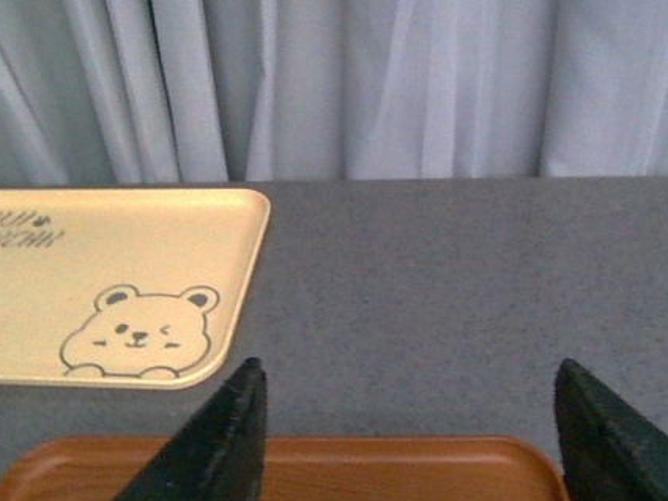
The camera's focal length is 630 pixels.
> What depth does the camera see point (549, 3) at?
49.7 cm.
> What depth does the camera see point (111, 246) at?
54.9 cm.
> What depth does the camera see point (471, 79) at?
53.2 cm.
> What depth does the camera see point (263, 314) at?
46.5 cm.
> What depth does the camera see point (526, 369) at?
40.4 cm.
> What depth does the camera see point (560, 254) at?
49.5 cm.
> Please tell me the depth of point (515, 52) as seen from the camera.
52.9 cm.
